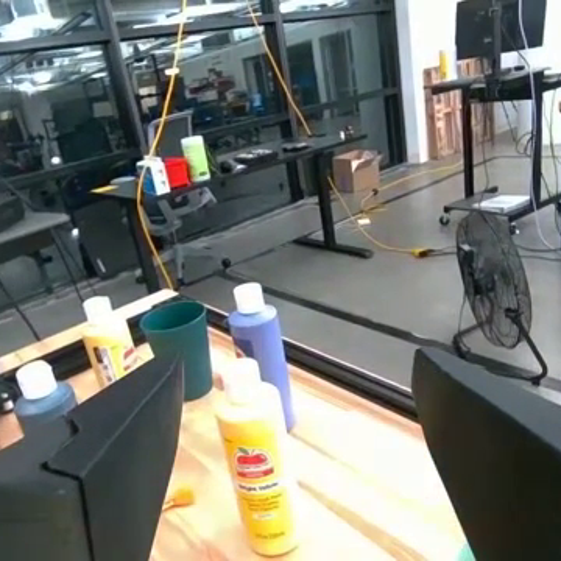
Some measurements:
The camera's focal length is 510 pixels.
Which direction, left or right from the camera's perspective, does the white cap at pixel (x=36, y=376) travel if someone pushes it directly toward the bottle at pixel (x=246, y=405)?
Right.

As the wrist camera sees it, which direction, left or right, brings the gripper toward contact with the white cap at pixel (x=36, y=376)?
Left.

